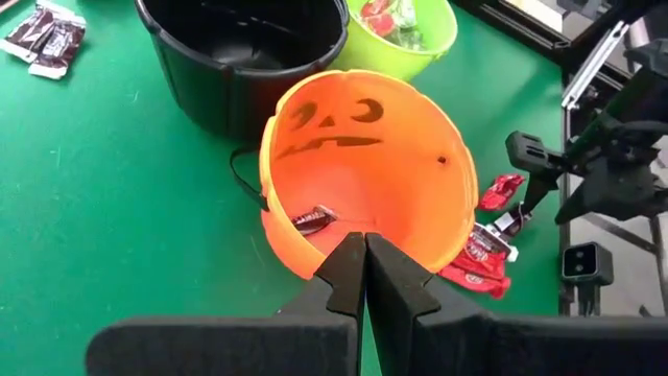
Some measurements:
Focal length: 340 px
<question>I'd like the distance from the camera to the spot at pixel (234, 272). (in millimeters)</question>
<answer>Estimated at 321 mm.</answer>
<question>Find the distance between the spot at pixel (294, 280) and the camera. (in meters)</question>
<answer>0.335 m.</answer>
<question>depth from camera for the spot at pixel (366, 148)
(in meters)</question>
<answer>0.358 m from the camera.</answer>
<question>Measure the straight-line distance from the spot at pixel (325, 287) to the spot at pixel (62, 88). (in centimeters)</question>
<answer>The distance is about 40.7 cm.</answer>
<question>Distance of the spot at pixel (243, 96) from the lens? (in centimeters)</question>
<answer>Its depth is about 27.6 cm.</answer>
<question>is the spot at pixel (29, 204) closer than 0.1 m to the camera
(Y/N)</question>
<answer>N</answer>
